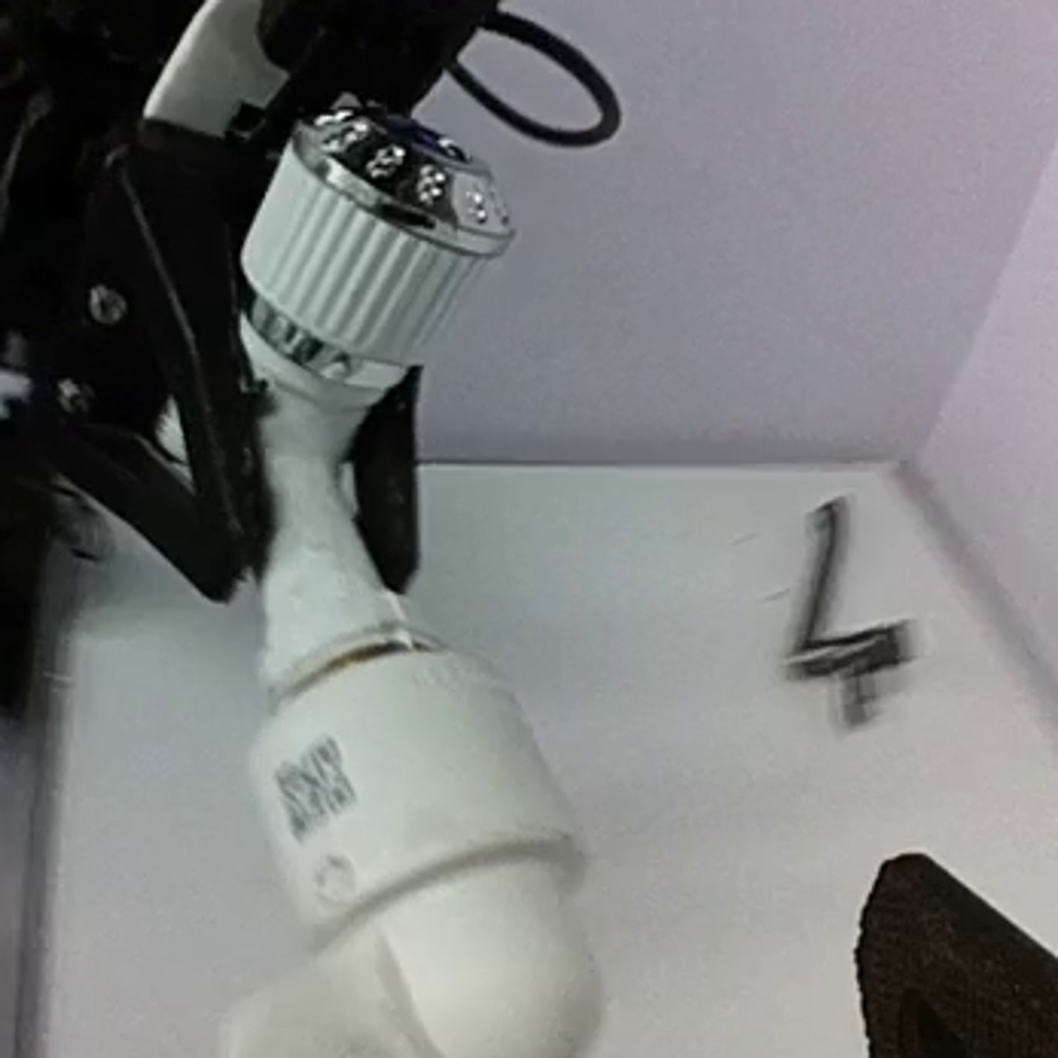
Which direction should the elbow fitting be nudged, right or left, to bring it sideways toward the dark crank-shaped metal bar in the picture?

right

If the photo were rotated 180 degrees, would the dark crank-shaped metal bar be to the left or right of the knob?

left

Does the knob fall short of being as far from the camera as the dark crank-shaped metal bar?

yes

